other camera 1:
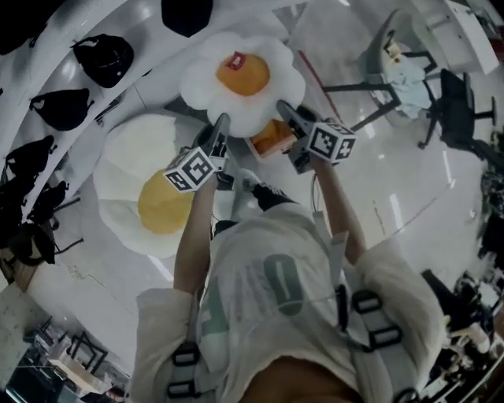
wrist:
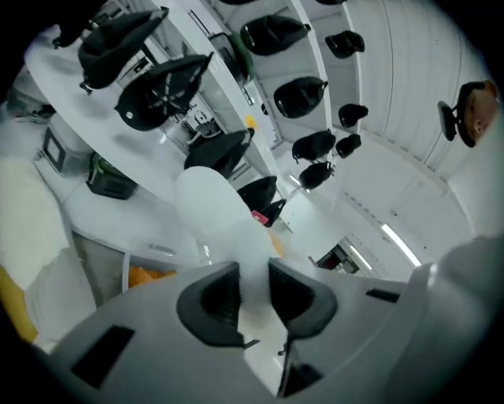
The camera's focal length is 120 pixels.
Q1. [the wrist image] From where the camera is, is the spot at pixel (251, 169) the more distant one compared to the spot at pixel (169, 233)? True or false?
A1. True

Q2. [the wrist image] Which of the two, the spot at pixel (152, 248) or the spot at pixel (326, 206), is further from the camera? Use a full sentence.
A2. Seen from the camera, of the spot at pixel (152, 248) and the spot at pixel (326, 206) the further one is the spot at pixel (326, 206).

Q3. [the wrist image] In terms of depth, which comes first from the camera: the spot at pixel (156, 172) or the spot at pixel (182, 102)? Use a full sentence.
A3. Between the spot at pixel (156, 172) and the spot at pixel (182, 102), the one closer to the camera is the spot at pixel (182, 102).

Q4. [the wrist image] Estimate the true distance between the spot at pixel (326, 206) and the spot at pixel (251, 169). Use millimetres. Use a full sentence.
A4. The Euclidean distance from the spot at pixel (326, 206) to the spot at pixel (251, 169) measures 4031 millimeters.

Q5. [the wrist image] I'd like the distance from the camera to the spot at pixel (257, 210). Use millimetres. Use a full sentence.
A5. The z-distance from the camera to the spot at pixel (257, 210) is 547 millimeters.

